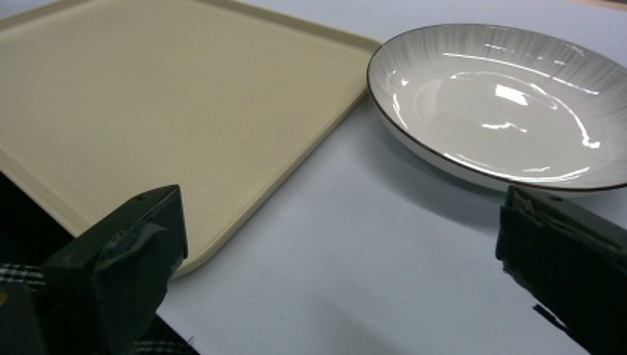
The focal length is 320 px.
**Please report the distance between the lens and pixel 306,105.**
245 mm

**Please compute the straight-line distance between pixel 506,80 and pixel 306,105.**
165 mm

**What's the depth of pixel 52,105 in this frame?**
253 mm

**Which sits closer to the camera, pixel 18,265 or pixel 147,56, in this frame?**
pixel 18,265

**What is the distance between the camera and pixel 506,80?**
260 mm

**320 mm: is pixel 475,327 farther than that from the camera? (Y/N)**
N

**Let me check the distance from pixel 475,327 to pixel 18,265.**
225 mm

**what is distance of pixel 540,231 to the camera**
73 mm

